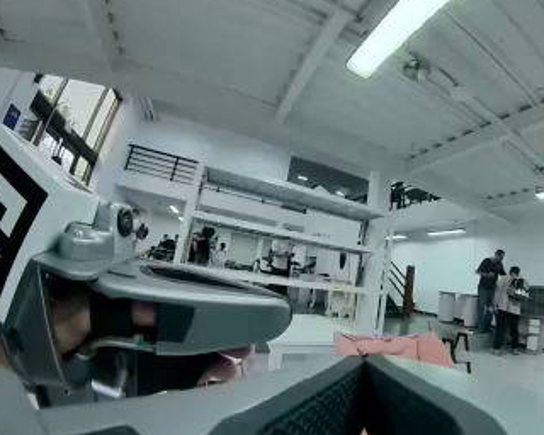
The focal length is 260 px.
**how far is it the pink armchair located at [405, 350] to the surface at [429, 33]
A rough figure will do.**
219 cm

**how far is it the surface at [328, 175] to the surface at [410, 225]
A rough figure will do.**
411 cm

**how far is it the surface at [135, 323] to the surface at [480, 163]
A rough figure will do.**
405 cm

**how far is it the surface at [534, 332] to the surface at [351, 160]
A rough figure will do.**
453 cm

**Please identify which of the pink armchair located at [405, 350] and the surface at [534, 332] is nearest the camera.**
the pink armchair located at [405, 350]

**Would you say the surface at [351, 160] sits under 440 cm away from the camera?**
yes

